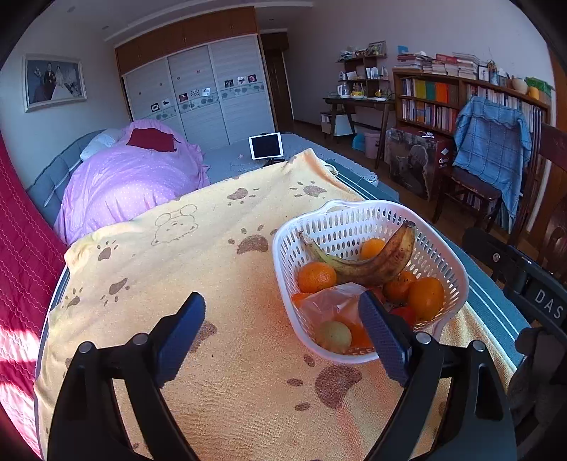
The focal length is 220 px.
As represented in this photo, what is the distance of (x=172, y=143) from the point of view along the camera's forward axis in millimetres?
1612

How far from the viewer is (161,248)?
0.34 m

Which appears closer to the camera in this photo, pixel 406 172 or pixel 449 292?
pixel 449 292

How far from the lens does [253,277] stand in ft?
0.88

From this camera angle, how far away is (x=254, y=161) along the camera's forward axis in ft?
5.45

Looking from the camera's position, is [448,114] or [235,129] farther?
[235,129]

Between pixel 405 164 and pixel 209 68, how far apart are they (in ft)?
10.53

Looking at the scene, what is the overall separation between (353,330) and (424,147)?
1789 millimetres

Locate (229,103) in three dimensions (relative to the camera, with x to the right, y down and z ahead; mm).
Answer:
(-862, -2158, 3068)

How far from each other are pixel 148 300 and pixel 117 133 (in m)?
2.20

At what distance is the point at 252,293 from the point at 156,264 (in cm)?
17.6

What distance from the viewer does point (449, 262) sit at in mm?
164

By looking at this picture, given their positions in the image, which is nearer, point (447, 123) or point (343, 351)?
point (343, 351)

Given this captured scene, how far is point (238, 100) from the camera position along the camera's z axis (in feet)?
10.13

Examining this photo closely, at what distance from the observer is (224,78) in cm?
280.6

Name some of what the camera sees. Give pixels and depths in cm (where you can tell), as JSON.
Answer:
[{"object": "small fruit", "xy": [334, 335], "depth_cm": 14.4}, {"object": "basket", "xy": [354, 216], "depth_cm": 24.6}, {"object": "oranges", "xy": [316, 277], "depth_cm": 20.9}, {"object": "quilt", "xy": [128, 177], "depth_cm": 84.8}, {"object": "blanket", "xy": [490, 141]}, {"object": "towel", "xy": [220, 269], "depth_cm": 28.5}]

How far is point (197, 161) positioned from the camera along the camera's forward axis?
5.994ft

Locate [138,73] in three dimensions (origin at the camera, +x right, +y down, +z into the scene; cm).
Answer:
(-232.2, -262.0, 223.2)
